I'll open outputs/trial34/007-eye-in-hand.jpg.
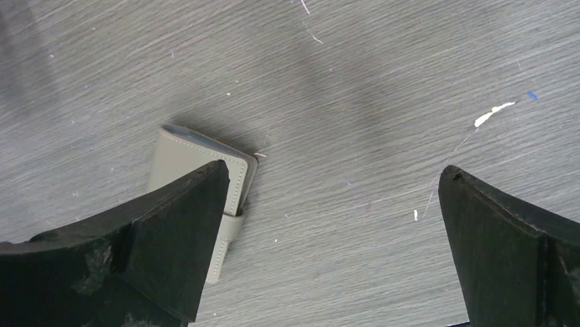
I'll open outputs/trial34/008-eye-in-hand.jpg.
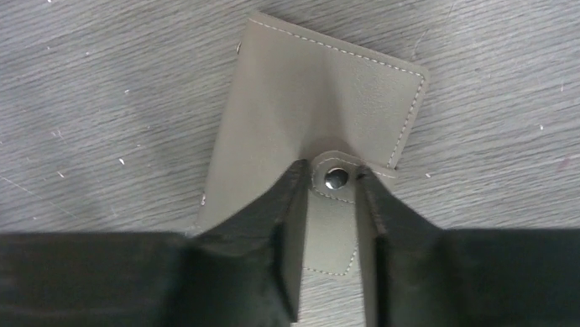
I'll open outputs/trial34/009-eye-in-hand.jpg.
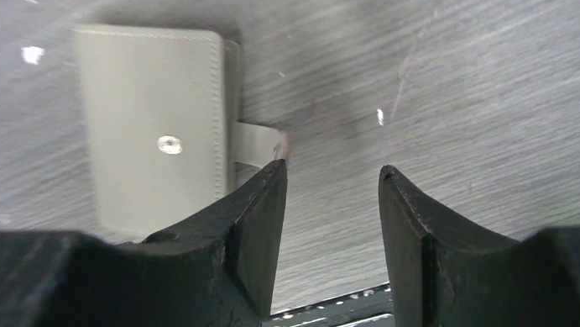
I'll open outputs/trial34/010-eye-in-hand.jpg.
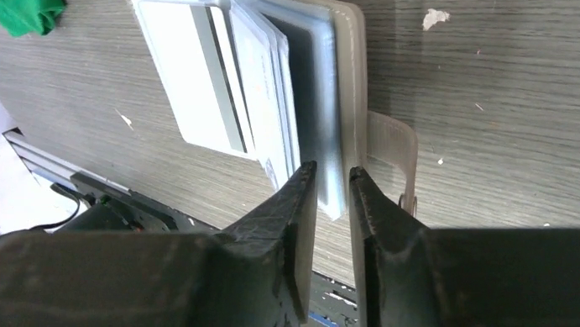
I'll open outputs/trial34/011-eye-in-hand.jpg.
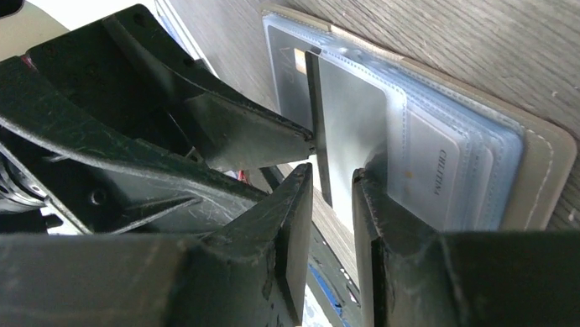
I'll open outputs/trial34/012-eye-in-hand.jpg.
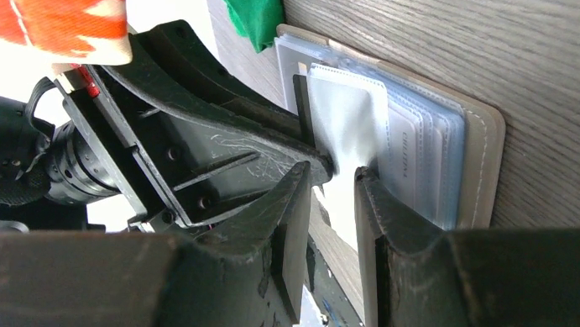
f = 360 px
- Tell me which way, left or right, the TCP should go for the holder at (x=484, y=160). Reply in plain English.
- Right, no doubt.
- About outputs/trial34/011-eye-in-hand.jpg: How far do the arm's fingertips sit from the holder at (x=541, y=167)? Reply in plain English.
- 8.0 centimeters in a straight line.
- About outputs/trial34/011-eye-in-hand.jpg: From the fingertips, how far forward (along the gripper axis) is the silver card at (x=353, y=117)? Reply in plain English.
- That'd be 1.5 centimeters.
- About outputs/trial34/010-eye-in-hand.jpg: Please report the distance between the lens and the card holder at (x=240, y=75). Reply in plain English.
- It's about 17.7 centimeters away.
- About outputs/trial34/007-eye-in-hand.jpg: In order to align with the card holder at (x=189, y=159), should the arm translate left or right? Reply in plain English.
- Confirmed: left.
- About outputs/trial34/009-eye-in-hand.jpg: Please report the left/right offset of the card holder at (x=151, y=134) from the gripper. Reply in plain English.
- About 8.3 centimeters to the left, I think.
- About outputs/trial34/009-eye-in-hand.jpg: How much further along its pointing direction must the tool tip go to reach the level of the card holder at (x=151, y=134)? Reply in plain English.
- That'd be 2.4 centimeters.
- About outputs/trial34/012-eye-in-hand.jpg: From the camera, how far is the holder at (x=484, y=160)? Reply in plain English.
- Close to 10.4 centimeters.
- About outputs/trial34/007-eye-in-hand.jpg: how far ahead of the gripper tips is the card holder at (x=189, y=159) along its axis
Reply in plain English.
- Roughly 6.5 centimeters.
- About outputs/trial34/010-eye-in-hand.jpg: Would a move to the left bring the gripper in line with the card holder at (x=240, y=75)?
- Yes
